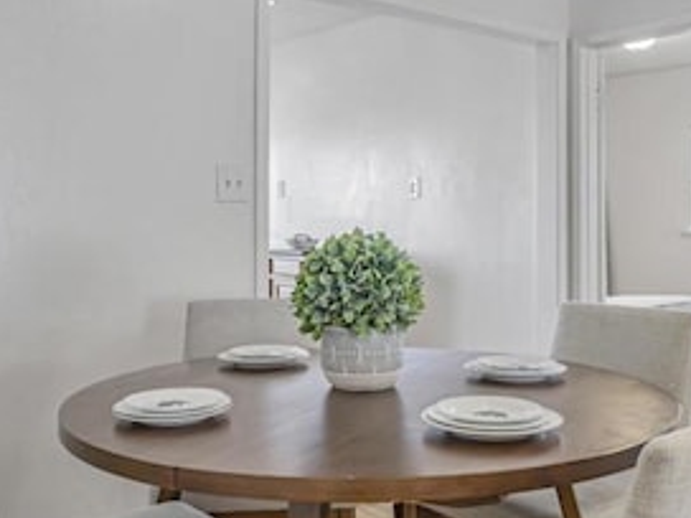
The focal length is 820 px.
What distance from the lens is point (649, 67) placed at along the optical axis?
657cm

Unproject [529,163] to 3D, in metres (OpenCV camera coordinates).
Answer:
(0.94, -0.49, 4.13)

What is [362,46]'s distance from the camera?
17.1ft

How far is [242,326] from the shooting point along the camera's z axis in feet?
8.05

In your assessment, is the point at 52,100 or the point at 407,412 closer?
the point at 407,412

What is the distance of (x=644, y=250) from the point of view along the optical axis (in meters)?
6.77

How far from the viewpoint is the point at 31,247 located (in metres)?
2.45

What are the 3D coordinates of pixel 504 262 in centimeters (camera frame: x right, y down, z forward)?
(83, 1, 430)

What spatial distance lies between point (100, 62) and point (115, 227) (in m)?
0.52

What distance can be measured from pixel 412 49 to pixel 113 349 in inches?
114

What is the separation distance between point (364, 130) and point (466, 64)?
3.20ft

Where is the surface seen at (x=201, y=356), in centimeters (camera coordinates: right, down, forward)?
(-41, 28, 239)

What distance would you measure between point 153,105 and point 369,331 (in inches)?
53.6

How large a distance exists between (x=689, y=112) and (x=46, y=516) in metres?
5.68

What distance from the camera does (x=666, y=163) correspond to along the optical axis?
662 centimetres

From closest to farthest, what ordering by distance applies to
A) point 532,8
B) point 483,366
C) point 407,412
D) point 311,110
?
point 407,412 → point 483,366 → point 532,8 → point 311,110

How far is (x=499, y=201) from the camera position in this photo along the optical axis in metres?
4.32

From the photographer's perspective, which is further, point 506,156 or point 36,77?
point 506,156

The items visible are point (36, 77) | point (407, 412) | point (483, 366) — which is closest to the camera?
point (407, 412)

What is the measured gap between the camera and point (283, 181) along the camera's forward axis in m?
6.09

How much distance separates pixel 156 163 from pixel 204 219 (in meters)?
0.26

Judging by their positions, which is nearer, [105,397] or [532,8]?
[105,397]

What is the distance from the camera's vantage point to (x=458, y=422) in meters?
1.37
